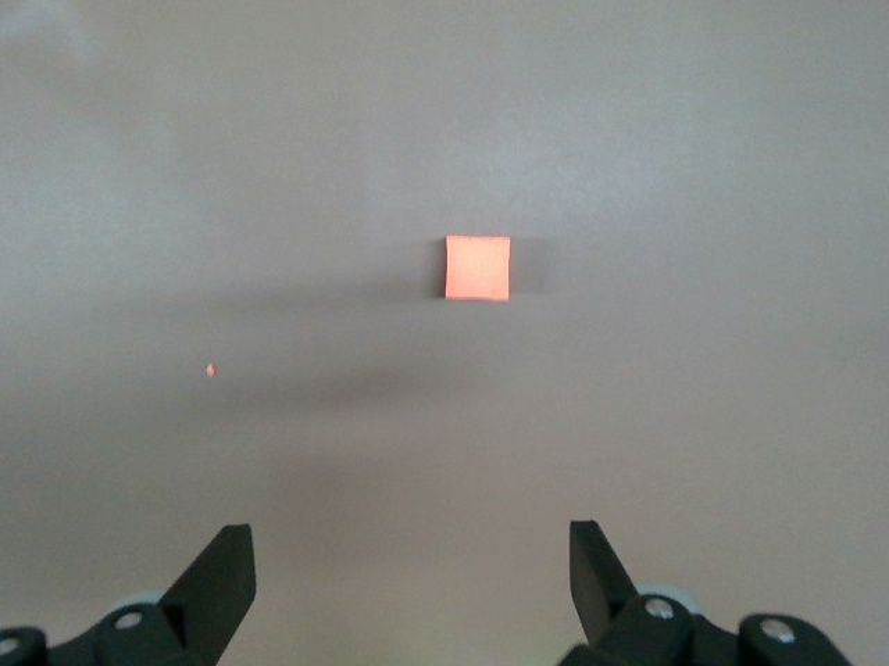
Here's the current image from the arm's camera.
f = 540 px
Could you work out how far sideways the hand must move to line up with the orange block at (478, 268)? No need to be exact. Reply in plain English.
I need to move sideways to line up with the orange block at (478, 268), and the move is 4 centimetres right.
Where along the depth axis is the orange block at (478, 268), counting from the camera? No need to be exact. Reply in plain English.
From the viewpoint of this photo, the orange block at (478, 268) is 53 centimetres away.
